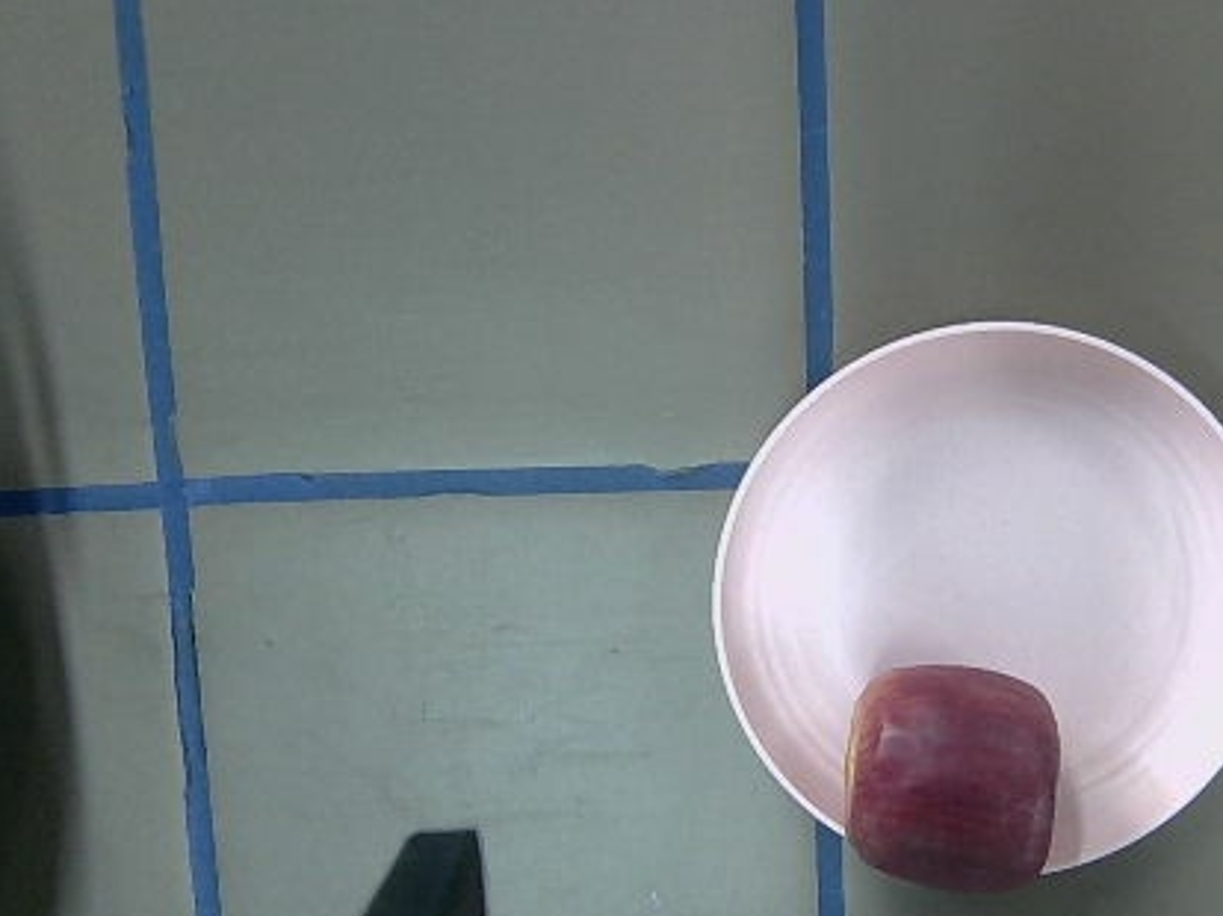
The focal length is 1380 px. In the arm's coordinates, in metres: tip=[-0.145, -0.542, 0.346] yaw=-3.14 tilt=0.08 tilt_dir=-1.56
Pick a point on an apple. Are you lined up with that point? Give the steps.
Apple: pixel (952, 775)
Where the gripper would land: (853, 517)
Gap right in the picture ~ 0.029 m
Gap up in the picture ~ -0.075 m
Picture right, in the arm's axes = (cos(yaw), sin(yaw)) = (cos(-3.14), sin(-3.14)) = (-1.000, -0.002)
Picture up, in the arm's axes = (-sin(yaw), cos(yaw)) = (0.002, -1.000)
Move = gap right * picture right + gap up * picture up = 0.029 * (-1.000, -0.002) + (-0.075) * (0.002, -1.000) = (-0.029, 0.075) m
Target = tip + move = (-0.145, -0.542) + (-0.029, 0.075) = (-0.174, -0.467) m
Distance to move = sqrt((-0.029)**2 + 0.075**2) = 0.080 m
Lined up (within 0.02 m)? 0.080 >= 0.02, so no
